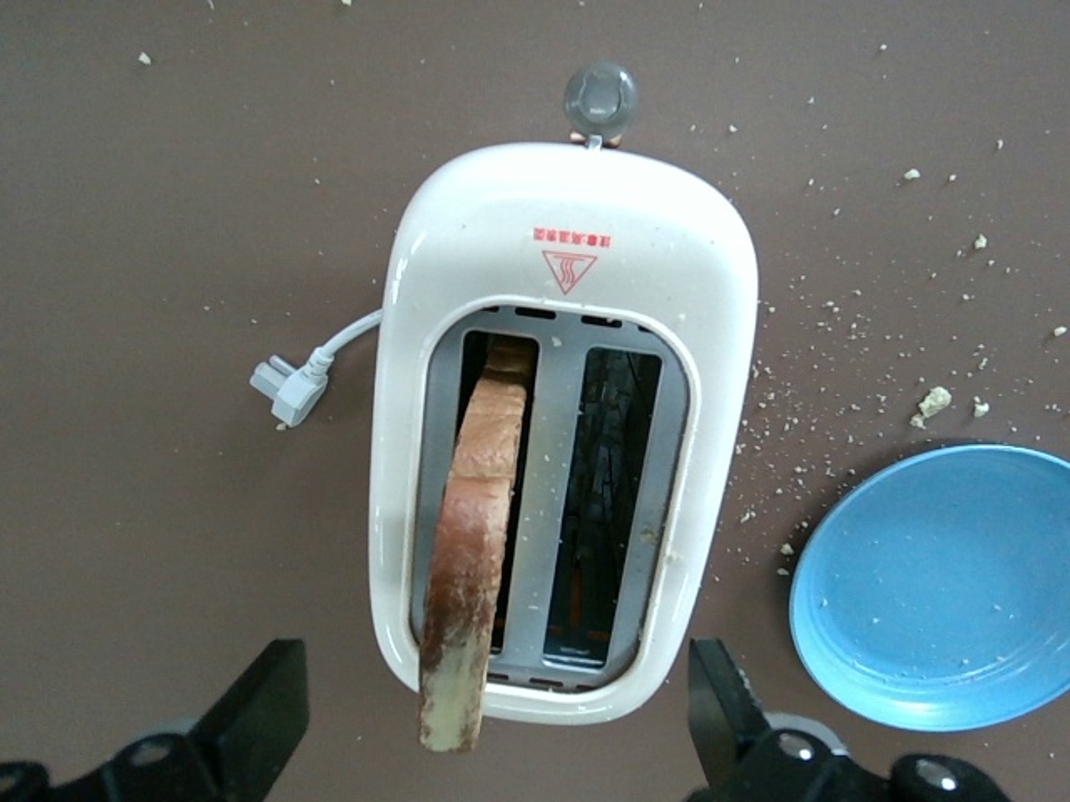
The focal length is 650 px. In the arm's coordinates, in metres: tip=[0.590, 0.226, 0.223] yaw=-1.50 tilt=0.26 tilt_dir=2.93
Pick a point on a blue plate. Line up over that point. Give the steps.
Blue plate: at (930, 588)
Going straight down, the gripper lands at: (526, 511)
Gap right in the picture ≈ 0.237 m
Gap up in the picture ≈ -0.131 m
Picture right, in the arm's axes = (cos(yaw), sin(yaw)) = (cos(-1.50), sin(-1.50)) = (0.071, -0.997)
Picture up, in the arm's axes = (-sin(yaw), cos(yaw)) = (0.997, 0.071)
Move = gap right × picture right + gap up × picture up = 0.237 × (0.071, -0.997) + (-0.131) × (0.997, 0.071) = (-0.114, -0.246) m
New position = tip + move = (0.590, 0.226) + (-0.114, -0.246) = (0.476, -0.020) m
Length of the move = √((-0.114)² + (-0.246)²) = 0.271 m
Lined up already (within 0.02 m)? 0.271 ≥ 0.02, so no
